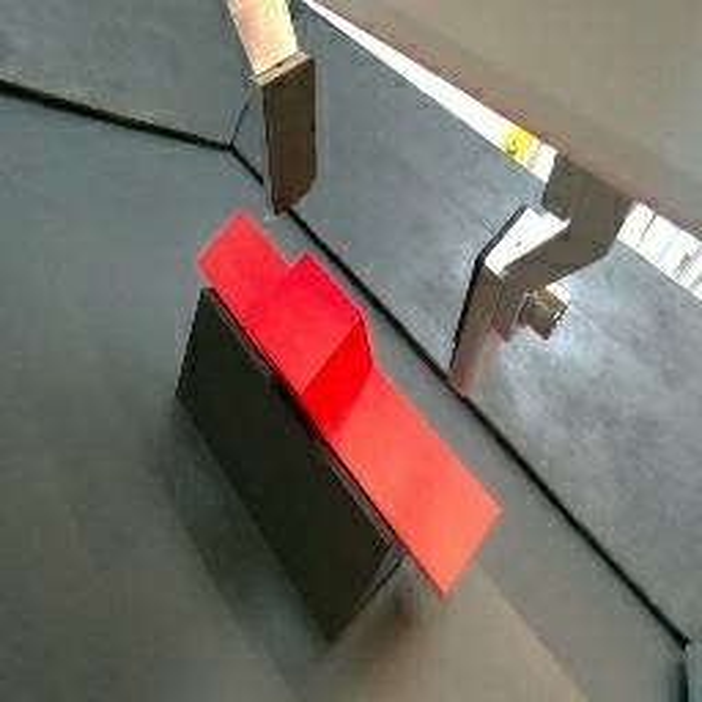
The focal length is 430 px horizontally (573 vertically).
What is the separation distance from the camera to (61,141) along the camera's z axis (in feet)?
1.102

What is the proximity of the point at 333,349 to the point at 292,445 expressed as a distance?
45 mm

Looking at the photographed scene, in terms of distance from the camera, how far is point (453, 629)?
0.207m

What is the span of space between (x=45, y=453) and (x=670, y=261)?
55.9 cm

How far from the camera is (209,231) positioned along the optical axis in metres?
0.356

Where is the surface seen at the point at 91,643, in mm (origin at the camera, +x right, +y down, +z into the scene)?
(-79, 68, 134)

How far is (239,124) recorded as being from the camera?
1.726 ft

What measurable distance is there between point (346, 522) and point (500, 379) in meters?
0.253

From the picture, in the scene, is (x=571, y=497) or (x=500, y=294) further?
(x=571, y=497)

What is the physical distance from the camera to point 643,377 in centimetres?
35.5

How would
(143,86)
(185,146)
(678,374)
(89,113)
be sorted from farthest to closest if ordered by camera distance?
(185,146) → (143,86) → (89,113) → (678,374)

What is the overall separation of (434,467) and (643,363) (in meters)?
0.299

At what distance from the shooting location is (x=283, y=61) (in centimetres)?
13.7

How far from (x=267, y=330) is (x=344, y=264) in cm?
29.6

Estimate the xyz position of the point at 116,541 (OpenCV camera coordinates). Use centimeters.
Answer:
(-8.4, 5.2, 15.7)

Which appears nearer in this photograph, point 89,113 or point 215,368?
point 215,368

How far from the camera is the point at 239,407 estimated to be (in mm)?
190

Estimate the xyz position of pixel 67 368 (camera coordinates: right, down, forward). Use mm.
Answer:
(-127, 5, 197)

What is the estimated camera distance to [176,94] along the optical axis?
452 millimetres

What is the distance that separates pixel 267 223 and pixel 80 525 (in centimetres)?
30.9

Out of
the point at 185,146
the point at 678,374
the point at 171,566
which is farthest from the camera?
the point at 185,146

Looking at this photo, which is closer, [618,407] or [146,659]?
[146,659]

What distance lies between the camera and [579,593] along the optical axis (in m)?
0.276
